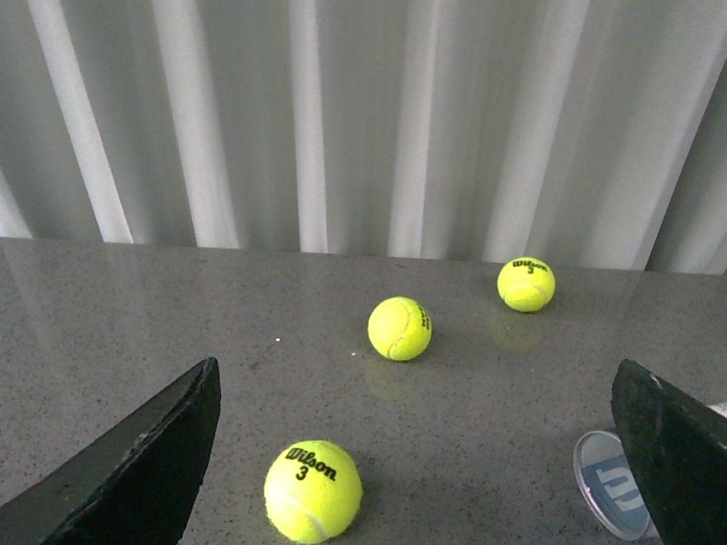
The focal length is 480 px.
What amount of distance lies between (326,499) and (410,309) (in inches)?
8.68

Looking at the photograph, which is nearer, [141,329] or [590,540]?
[590,540]

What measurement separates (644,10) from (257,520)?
2.180ft

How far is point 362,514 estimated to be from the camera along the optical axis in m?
0.357

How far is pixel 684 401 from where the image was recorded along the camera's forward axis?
8.4 cm

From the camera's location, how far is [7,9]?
568mm

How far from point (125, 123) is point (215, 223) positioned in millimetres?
174

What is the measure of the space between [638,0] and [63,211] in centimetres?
82.7

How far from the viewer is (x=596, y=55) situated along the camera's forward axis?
0.574m

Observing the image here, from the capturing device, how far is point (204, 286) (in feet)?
2.052

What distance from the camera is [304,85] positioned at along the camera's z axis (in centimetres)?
58.6

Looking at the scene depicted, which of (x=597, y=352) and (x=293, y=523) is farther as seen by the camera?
(x=597, y=352)

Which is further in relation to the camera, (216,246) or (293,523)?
(216,246)

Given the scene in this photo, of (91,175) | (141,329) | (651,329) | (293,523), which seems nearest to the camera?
(293,523)

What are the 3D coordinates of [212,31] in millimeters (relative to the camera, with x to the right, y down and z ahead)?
(-176, -281, 560)

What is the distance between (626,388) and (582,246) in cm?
69.8

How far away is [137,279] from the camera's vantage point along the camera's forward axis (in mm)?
632

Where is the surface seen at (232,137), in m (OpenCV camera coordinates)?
(-0.173, -0.179, 0.637)

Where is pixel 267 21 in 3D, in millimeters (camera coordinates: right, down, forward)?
(-114, -298, 569)

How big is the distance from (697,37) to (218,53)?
0.563 meters

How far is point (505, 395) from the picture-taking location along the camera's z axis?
476 millimetres

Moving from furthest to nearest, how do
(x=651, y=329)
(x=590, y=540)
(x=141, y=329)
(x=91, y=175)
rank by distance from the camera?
(x=91, y=175), (x=651, y=329), (x=141, y=329), (x=590, y=540)

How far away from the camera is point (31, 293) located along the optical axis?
0.590 m
